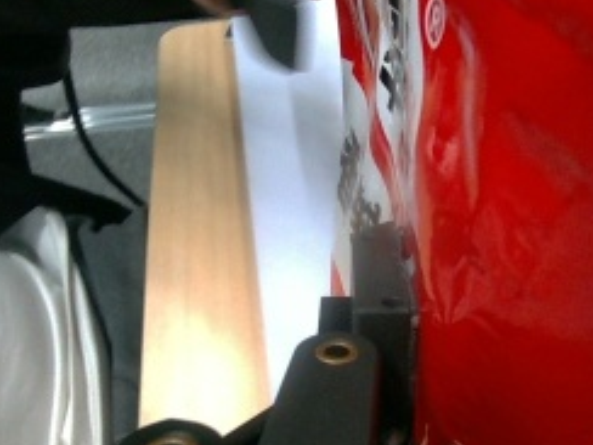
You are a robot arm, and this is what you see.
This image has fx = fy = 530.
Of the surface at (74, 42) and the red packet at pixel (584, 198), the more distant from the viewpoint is the surface at (74, 42).
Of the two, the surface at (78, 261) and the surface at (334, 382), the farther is the surface at (78, 261).
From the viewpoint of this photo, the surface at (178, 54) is 51 centimetres away.
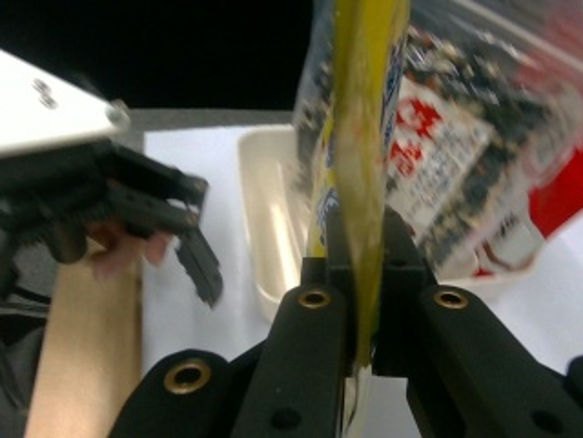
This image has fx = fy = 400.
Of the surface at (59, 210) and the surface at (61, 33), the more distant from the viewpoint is the surface at (61, 33).
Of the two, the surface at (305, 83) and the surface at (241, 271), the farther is the surface at (241, 271).
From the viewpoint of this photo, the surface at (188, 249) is 22 centimetres away.
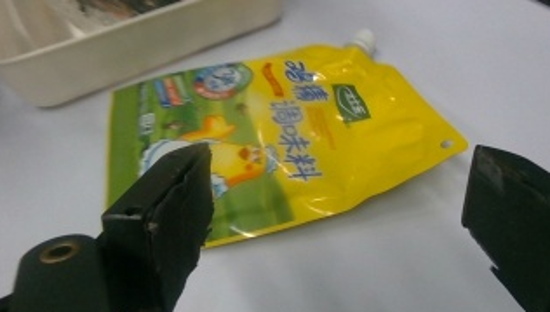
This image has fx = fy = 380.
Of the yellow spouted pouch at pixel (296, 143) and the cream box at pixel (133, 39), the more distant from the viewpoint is the cream box.
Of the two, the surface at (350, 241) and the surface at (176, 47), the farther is the surface at (176, 47).
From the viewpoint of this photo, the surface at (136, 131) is 24 centimetres away.
